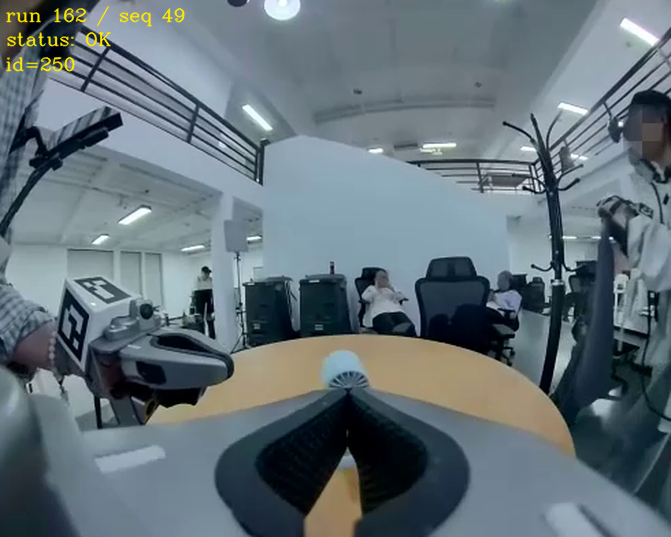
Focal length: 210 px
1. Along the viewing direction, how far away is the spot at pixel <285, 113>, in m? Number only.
4.14
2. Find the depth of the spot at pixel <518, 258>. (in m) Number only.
3.53
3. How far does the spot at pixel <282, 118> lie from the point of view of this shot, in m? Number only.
4.25
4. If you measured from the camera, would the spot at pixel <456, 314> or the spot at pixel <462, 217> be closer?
spot at pixel <456, 314>
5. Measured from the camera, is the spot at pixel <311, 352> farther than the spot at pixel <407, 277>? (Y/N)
N
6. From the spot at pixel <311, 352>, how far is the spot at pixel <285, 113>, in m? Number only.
5.24
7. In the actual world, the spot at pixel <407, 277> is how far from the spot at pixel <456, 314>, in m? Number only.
1.39
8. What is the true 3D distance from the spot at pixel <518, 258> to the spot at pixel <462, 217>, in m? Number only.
2.55
